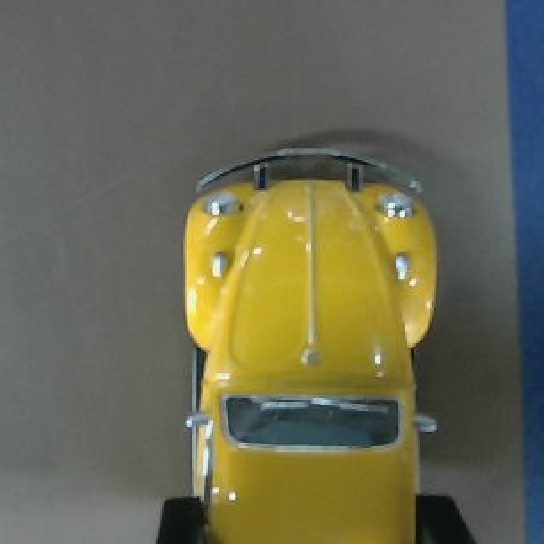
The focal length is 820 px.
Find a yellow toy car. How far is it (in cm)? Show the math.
Location: (312, 253)
Endpoints: (192, 415), (415, 415)
Size in the image = 415 - 192 = 223 px
True size ≈ 3.9 cm
Distance = focal length * true size / size in the image = 820 * 3.9 / 223 = 14.3 cm
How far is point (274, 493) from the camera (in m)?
0.135
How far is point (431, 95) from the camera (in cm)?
17.2
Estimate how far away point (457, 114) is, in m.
0.173
